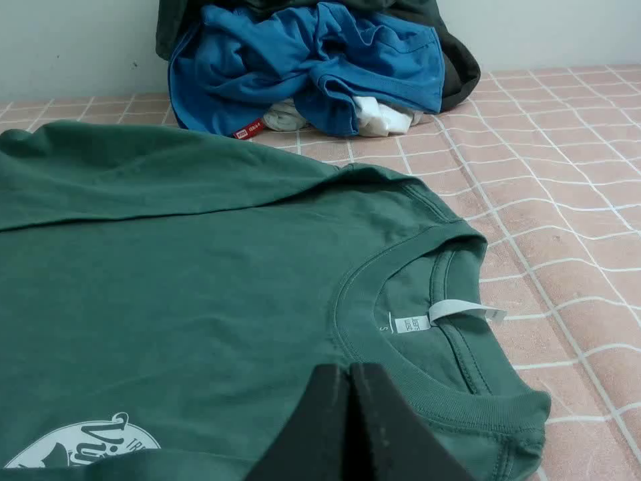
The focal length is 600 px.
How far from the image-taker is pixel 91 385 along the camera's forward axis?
1.095 ft

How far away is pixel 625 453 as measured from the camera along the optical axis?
0.903 feet

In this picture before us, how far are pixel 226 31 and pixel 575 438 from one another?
0.460 m

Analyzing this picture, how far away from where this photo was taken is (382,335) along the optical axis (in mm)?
353

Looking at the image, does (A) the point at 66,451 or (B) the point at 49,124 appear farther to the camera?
(B) the point at 49,124

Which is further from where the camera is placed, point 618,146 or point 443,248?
point 618,146

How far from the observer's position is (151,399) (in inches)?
12.69

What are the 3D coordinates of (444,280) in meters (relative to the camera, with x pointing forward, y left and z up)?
(0.395, -0.081, -0.026)

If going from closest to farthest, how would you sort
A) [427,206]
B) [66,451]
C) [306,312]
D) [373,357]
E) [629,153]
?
1. [66,451]
2. [373,357]
3. [306,312]
4. [427,206]
5. [629,153]

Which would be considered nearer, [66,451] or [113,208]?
[66,451]

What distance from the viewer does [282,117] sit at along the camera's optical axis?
618 mm

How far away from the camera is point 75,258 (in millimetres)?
442

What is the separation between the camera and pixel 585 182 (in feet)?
1.629

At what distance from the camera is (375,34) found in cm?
58.3

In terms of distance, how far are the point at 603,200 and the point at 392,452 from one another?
1.458 ft

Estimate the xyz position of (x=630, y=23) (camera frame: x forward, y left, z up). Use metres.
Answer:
(0.721, -0.368, 0.258)

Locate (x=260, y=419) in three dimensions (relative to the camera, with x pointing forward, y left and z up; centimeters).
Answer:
(30.5, 3.0, -9.1)

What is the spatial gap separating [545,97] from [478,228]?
0.291 metres

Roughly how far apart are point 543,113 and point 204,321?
16.97 inches

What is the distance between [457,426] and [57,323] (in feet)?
0.819

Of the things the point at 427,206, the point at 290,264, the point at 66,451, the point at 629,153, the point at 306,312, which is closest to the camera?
the point at 66,451

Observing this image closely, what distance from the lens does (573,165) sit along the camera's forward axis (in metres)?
0.522

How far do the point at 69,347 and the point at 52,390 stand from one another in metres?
0.034
